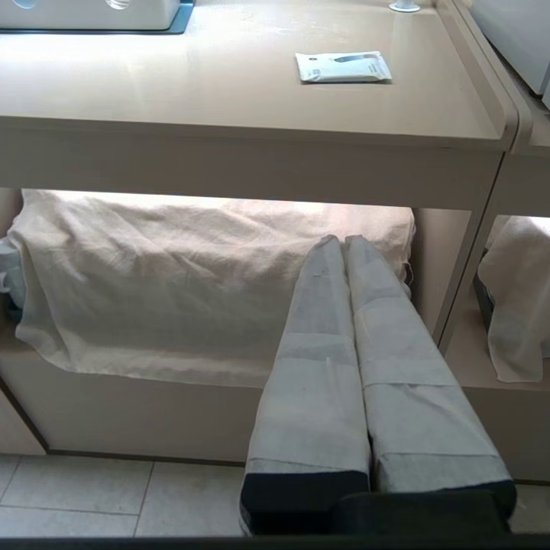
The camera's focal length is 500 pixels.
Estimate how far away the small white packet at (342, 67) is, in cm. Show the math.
Real size ≈ 12.1 cm
Edges: (299, 69), (387, 66)
Size in pixels = √((387 - 299)² + (69 - 66)²) = 88 px
Distance from the camera = focal length · real size / size in pixels = 500 · 12.1 / 88 = 68.8 cm
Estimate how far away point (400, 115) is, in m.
0.593
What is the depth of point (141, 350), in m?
0.943
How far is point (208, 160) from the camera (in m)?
0.594
